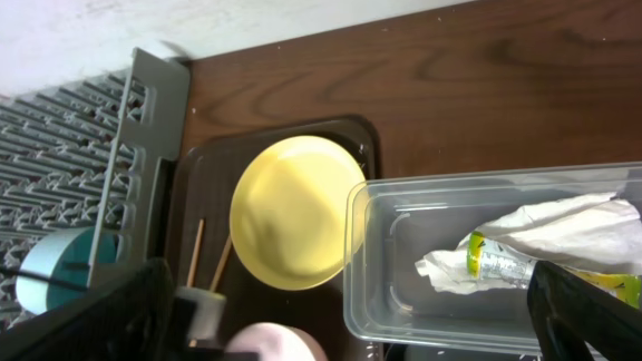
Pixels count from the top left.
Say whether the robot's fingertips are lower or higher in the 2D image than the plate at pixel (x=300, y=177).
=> The robot's fingertips are lower in the 2D image.
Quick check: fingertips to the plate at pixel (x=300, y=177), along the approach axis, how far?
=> The plate at pixel (x=300, y=177) is 341 mm ahead.
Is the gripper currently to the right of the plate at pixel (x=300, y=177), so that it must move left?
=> yes
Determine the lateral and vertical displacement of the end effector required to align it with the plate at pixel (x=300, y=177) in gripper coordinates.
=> Go 60 mm left and 144 mm down.
